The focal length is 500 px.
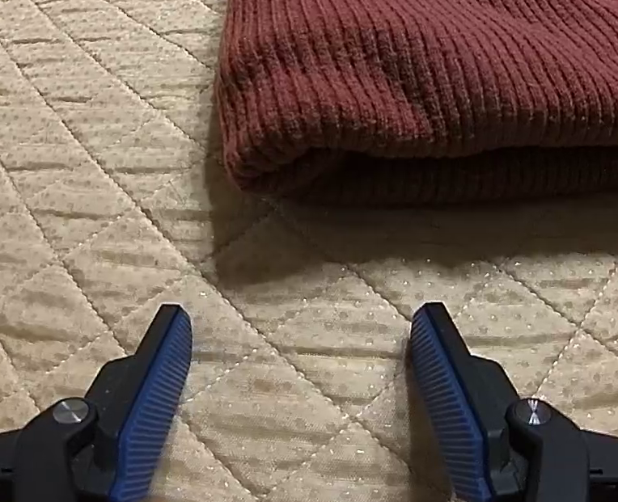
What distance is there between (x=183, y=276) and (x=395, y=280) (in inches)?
2.30

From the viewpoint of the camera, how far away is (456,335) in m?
0.105

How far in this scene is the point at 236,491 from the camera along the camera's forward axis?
0.105m

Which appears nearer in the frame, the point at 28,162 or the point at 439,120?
the point at 439,120

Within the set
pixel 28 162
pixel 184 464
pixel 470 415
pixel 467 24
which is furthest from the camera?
pixel 28 162

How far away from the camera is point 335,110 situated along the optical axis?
0.120m

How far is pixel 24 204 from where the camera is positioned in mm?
149

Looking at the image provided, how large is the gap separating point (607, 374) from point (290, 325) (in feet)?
0.290

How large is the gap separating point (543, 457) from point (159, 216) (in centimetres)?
12.1

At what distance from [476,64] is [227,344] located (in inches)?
3.90

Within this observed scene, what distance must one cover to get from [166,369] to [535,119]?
11.1 centimetres

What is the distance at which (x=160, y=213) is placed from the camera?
0.483 feet

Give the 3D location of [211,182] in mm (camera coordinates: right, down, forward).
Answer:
(-31, -21, 154)

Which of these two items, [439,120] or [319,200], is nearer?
[439,120]

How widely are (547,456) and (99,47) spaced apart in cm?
22.0

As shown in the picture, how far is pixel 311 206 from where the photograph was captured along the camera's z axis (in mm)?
148

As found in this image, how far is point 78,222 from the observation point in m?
0.145

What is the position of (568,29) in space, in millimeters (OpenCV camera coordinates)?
(91, -74, 144)

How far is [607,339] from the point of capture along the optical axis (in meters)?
0.122

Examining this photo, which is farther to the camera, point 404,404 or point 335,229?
point 335,229

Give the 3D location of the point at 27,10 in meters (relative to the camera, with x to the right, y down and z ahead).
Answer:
(-0.156, -0.127, 0.218)

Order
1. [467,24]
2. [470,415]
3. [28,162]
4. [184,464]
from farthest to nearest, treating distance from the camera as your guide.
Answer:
[28,162]
[467,24]
[184,464]
[470,415]

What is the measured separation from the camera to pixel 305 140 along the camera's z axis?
12.1cm
